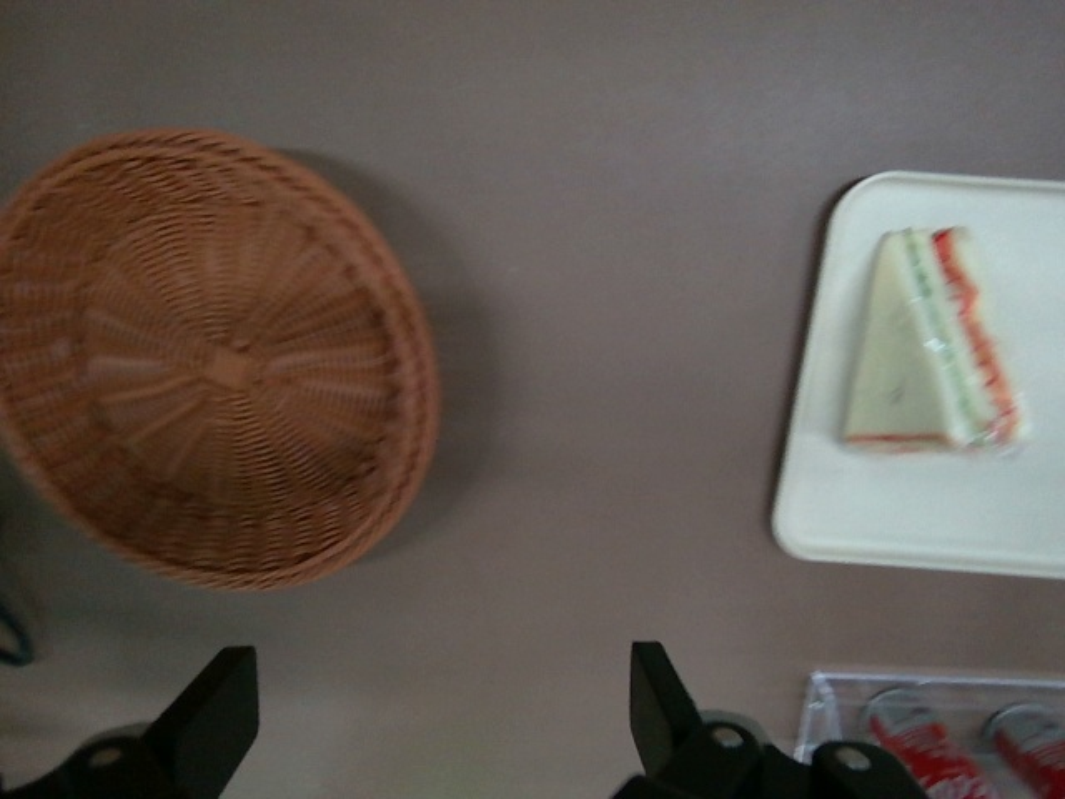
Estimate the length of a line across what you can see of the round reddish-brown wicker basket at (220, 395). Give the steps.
True span ≈ 28.7 cm
Edge pixels: (219, 133), (219, 586)
Span in the image = 586 - 133 = 453 px
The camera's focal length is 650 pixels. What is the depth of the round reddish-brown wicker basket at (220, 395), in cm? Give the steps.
Depth = focal length × true span / span in the image = 650 × 28.7 / 453 = 41.2 cm
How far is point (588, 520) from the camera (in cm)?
47.5
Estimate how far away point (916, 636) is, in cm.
49.4
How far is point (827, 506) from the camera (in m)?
0.460
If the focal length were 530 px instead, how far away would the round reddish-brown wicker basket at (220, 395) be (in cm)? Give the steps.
Depth = focal length × true span / span in the image = 530 × 28.7 / 453 = 33.6 cm
